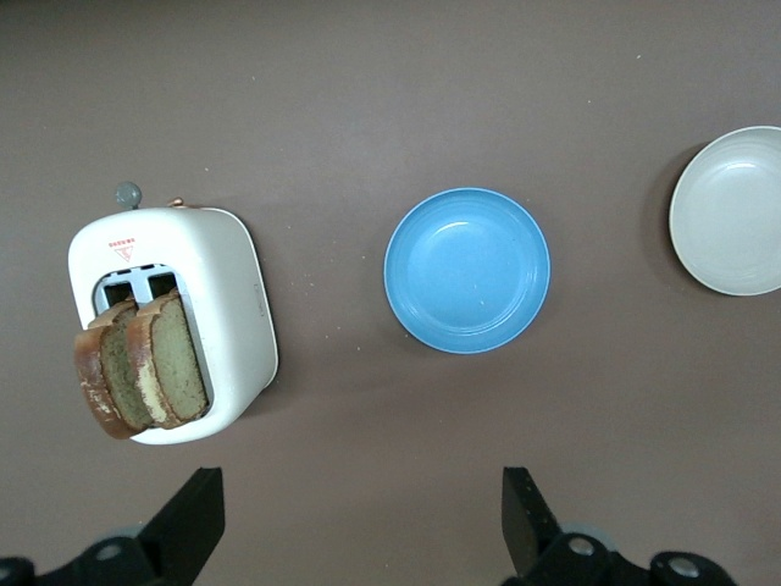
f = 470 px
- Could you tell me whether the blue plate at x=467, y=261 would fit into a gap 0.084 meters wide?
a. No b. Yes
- a. No
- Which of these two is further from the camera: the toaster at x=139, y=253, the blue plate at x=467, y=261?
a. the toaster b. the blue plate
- b. the blue plate
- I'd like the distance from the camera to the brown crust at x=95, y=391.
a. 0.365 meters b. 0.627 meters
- a. 0.365 meters
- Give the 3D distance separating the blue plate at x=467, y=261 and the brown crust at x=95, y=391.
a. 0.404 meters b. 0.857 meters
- a. 0.404 meters
